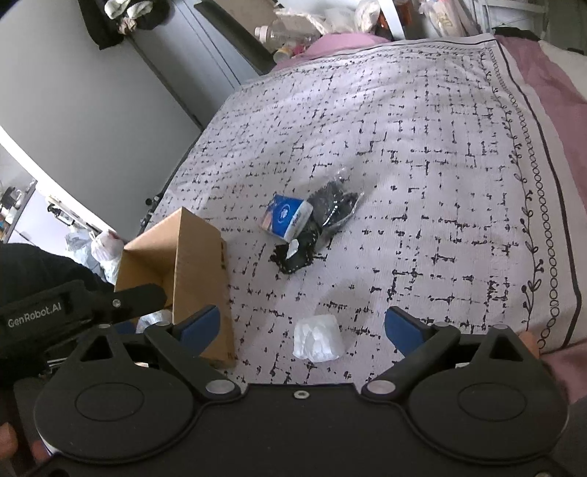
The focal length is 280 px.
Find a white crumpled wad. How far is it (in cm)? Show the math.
Pixel: (318, 338)
Opposite edges: (293, 344), (341, 334)
Span in the image = sqrt((341 - 293)^2 + (344 - 334)^2) = 49 px
True span: about 4.3 cm
Distance = focal length * true span / span in the image = 280 * 4.3 / 49 = 24.6 cm
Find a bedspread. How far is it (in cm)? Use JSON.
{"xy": [440, 165], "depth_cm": 29.2}
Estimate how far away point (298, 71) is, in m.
0.600
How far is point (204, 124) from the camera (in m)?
1.630
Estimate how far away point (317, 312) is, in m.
0.270
